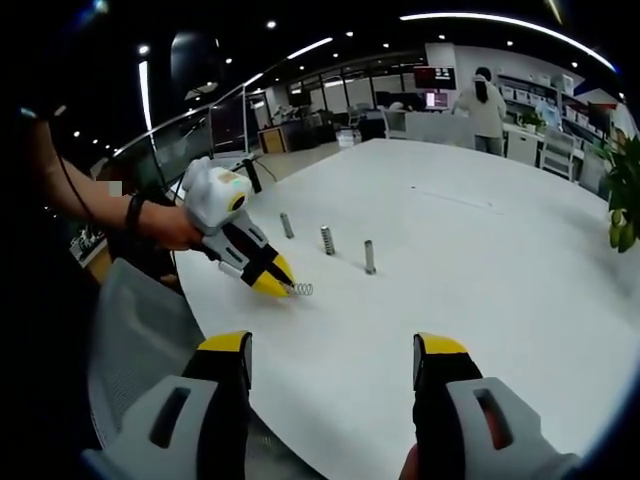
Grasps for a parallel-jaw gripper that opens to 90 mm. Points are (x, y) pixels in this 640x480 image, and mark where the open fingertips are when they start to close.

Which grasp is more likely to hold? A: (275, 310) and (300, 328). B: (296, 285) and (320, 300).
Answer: B

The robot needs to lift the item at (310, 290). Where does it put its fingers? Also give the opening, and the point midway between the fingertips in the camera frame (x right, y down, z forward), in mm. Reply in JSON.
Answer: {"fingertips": [[292, 286], [324, 299]], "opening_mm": 60, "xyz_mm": [-30, 71, 304]}

